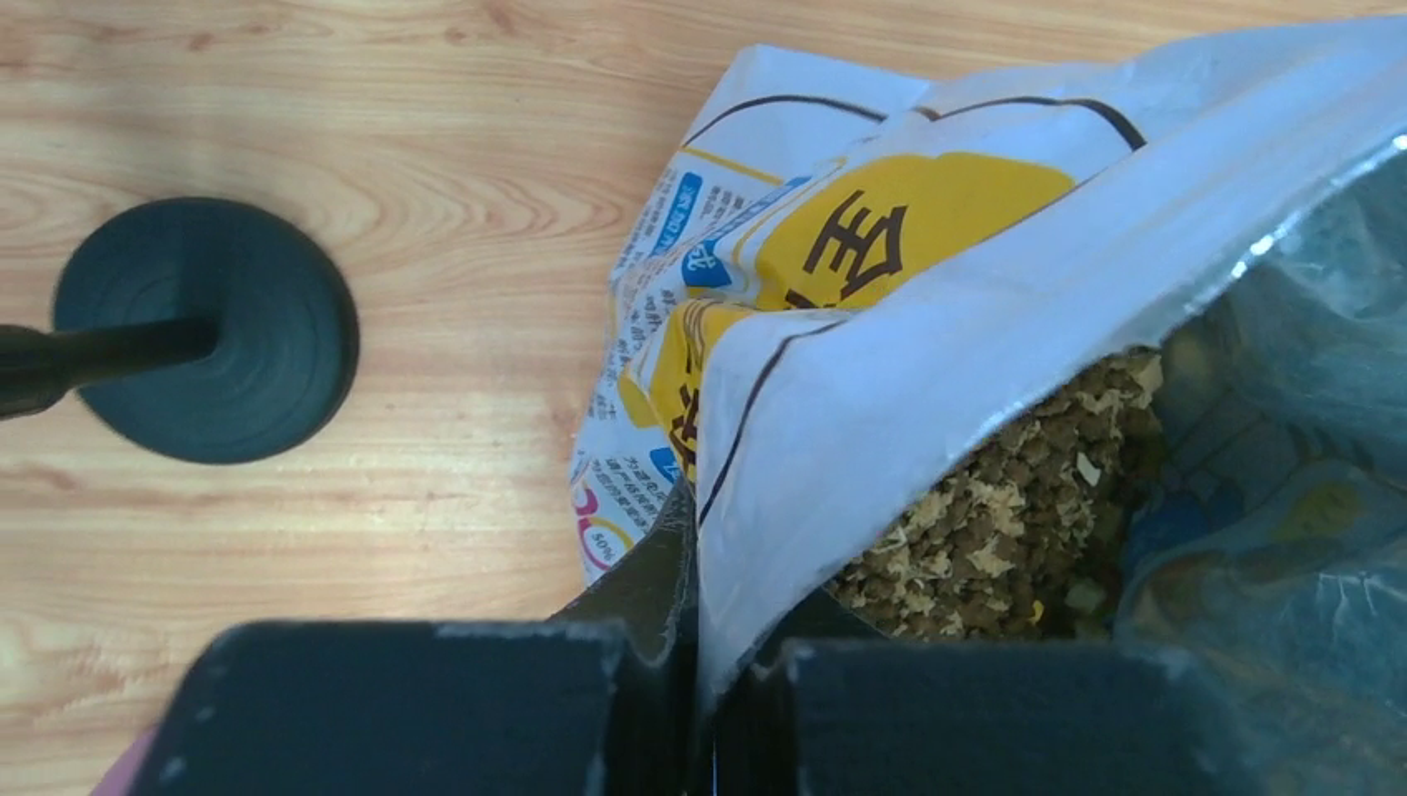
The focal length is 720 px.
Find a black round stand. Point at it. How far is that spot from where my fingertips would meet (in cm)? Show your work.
Where the fingertips would meet: at (709, 489), depth ≈ 14.9 cm
Black round stand: at (203, 340), depth ≈ 27.5 cm
Forward = object depth − fingertip depth = 27.5 − 14.9 = 12.6 cm
Right of the fingertips ≈ -19.7 cm
Down from the fingertips ≈ -4.2 cm
Distance = √(forward² + right² + down²) = √(12.6² + (-19.7)² + (-4.2)²) = 23.8 cm
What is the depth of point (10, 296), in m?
0.283
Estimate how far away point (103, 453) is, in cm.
30.0
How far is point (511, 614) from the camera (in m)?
0.345
